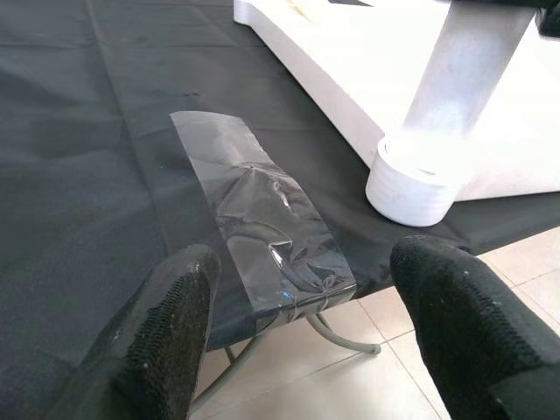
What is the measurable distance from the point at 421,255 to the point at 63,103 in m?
0.277

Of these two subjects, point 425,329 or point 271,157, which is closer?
point 425,329

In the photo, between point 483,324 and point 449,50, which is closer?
point 483,324

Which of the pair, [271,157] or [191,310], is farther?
[271,157]

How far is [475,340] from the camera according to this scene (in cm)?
6.5

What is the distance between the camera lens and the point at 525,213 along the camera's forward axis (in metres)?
0.240

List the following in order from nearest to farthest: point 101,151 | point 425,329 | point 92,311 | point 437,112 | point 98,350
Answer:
point 98,350, point 425,329, point 92,311, point 437,112, point 101,151

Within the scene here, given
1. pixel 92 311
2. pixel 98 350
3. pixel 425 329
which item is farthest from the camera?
pixel 92 311

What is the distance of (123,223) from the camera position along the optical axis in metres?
0.181

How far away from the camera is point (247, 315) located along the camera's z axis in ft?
0.502

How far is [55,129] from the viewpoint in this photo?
0.236 metres

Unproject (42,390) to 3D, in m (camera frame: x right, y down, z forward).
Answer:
(-0.080, 0.061, 0.120)

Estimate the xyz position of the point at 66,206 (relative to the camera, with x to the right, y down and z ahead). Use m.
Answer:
(-0.111, -0.002, 0.185)

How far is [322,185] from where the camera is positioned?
0.750ft

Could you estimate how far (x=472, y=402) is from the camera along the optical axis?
0.212 ft

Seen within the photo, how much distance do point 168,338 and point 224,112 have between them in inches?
9.39

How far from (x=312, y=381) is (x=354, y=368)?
110 mm

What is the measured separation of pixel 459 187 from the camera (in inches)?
8.02

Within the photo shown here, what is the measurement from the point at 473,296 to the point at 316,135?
0.724ft

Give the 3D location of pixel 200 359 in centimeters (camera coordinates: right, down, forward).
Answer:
(-2.0, 3.7, 8.9)

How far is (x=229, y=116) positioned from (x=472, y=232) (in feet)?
0.617

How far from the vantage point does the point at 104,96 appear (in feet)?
0.908

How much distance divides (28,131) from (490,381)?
10.79 inches
